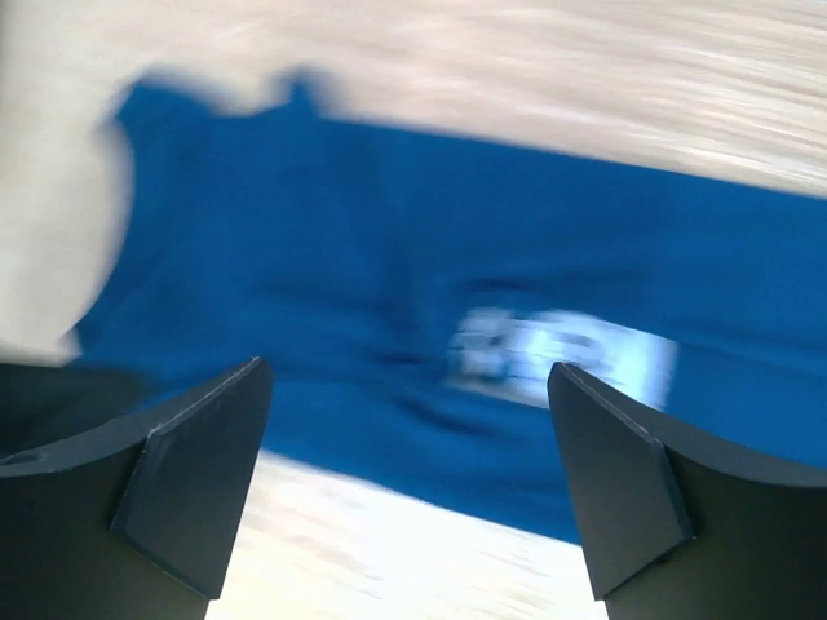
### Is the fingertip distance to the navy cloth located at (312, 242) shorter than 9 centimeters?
no

